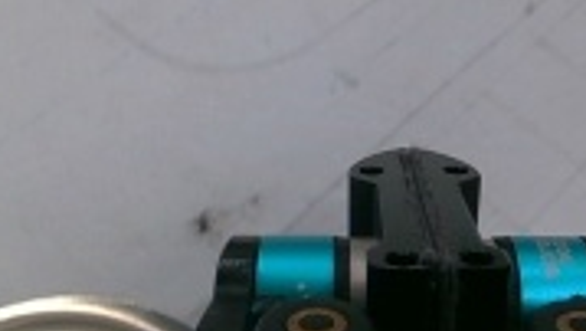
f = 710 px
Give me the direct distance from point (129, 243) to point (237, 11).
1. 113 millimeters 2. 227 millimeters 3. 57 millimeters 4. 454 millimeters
3

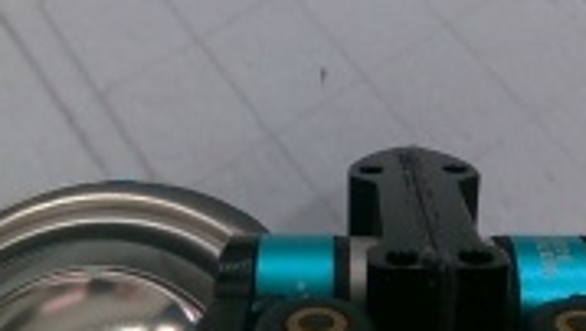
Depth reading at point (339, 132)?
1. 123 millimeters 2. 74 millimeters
1

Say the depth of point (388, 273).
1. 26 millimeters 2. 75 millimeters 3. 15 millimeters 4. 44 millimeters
2

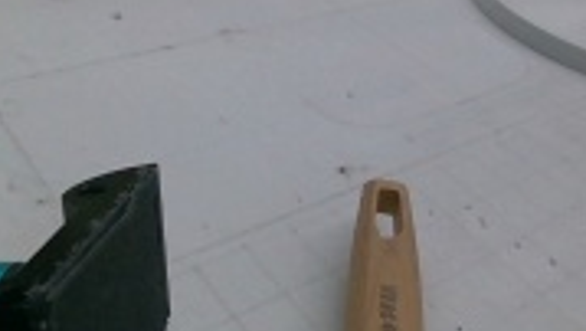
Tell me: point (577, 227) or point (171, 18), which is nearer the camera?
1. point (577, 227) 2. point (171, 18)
1

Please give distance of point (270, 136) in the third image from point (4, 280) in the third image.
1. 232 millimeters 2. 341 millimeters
1

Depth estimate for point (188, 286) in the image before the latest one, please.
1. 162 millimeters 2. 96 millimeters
2

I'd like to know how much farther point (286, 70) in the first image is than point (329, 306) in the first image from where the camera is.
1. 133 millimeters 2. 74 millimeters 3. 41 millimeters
2

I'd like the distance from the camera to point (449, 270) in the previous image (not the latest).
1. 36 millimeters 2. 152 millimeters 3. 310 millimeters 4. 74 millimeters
4

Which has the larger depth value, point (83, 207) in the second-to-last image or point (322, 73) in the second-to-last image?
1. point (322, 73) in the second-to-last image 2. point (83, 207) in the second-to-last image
1

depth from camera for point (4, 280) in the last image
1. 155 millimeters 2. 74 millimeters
2

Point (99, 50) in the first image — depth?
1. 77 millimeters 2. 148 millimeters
2

